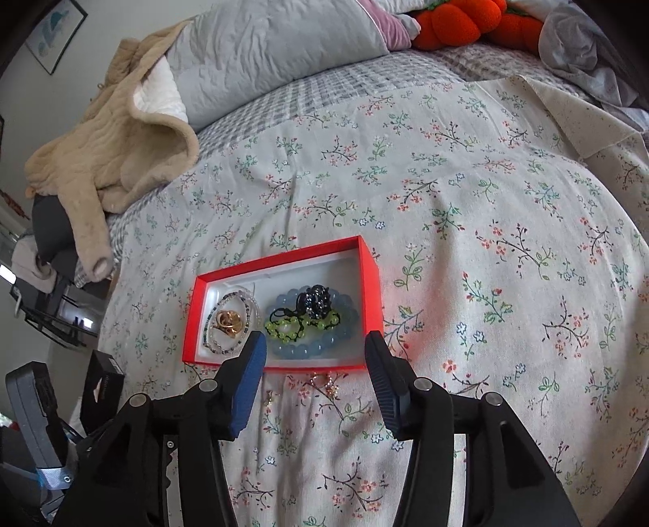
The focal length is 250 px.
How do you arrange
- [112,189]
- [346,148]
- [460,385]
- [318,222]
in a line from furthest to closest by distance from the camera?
[112,189] → [346,148] → [318,222] → [460,385]

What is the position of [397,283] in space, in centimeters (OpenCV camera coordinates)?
(7.0, 0.8, 21.1)

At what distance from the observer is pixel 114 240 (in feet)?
2.070

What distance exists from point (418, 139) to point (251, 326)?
32.0cm

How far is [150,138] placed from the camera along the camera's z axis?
0.587 meters

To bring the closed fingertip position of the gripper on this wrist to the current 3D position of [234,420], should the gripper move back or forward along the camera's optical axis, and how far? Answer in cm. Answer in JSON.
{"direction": "back", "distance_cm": 6.3}

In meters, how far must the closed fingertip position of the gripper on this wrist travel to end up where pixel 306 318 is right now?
0.053

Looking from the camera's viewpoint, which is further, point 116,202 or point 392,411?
point 116,202

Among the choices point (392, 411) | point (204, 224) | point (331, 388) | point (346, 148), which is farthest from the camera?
point (204, 224)

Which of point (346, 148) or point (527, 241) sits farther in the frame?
point (346, 148)

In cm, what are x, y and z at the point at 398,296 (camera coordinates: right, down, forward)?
(7.0, 1.9, 20.6)

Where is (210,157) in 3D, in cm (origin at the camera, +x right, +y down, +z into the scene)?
(-20.6, -22.5, 41.2)

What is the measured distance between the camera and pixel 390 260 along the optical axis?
0.222 meters

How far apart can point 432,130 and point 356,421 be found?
1.190 ft

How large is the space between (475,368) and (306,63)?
0.681 m

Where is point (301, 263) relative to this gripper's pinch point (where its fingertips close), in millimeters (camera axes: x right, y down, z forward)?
(-14, -46, 77)

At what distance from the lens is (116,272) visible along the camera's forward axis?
0.624 metres

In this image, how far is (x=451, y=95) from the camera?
0.868 ft

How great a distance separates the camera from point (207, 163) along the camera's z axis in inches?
16.41

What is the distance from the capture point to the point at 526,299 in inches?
5.95

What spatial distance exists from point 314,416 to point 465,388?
0.404 feet

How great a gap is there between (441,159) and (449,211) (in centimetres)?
10.6

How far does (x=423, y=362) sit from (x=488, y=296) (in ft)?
0.252

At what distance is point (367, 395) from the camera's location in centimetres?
17.7

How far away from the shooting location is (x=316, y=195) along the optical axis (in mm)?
310

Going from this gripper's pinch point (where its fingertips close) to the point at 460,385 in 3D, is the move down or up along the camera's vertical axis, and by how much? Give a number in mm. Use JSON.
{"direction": "down", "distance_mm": 46}

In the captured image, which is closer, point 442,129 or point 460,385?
point 460,385
